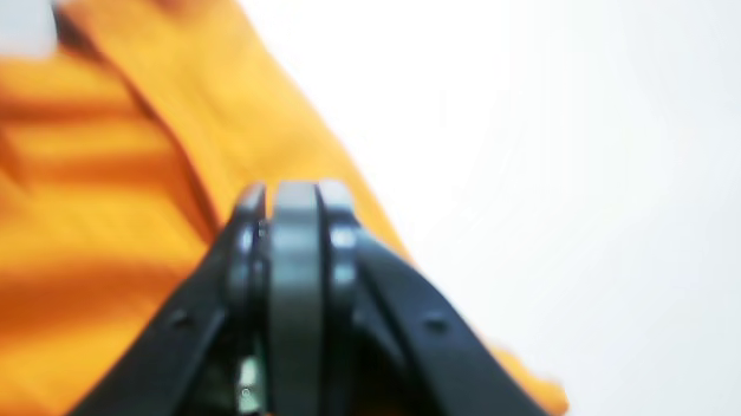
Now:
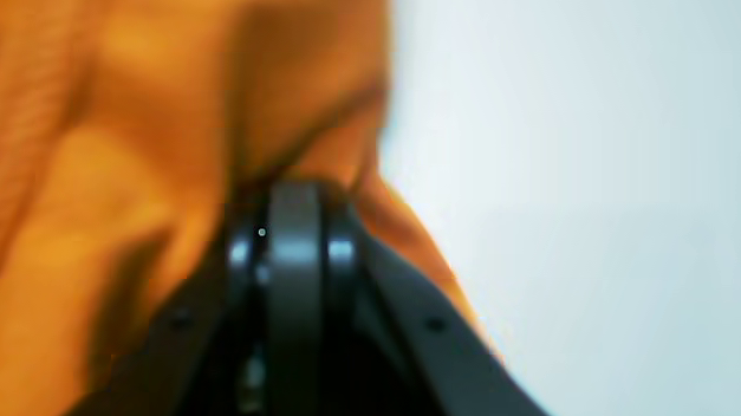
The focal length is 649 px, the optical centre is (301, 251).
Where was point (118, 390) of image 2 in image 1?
on the gripper
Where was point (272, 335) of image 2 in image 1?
on the gripper
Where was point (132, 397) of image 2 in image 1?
on the gripper
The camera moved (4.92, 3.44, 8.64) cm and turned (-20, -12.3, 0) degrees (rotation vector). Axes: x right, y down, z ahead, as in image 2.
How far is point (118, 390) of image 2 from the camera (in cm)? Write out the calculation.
Same point in image 1: it moves with the camera, so can't triangulate
Estimated depth ≈ 7.1 cm
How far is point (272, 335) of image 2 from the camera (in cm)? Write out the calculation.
Same point in image 1: it moves with the camera, so can't triangulate
Estimated depth ≈ 9.3 cm
